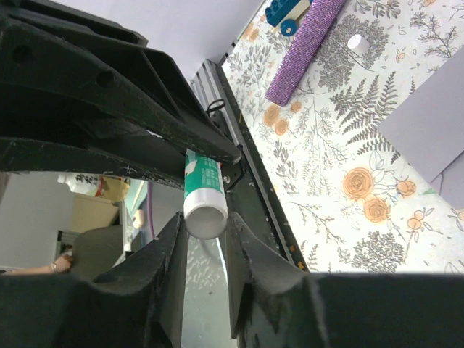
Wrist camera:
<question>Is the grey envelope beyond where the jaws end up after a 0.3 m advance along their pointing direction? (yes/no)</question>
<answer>No</answer>
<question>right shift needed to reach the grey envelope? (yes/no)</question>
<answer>Yes</answer>
